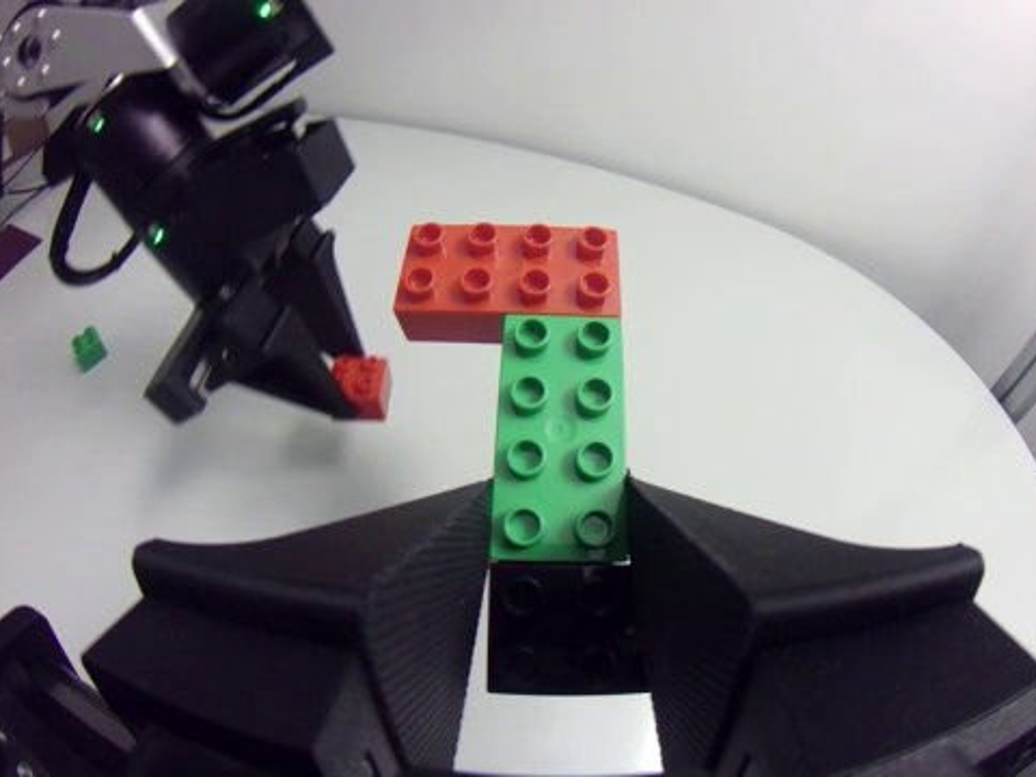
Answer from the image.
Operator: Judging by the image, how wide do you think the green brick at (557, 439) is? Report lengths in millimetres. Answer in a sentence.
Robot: I'd say 31 mm.
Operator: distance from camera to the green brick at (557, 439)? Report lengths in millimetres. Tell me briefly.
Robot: Close to 122 mm.
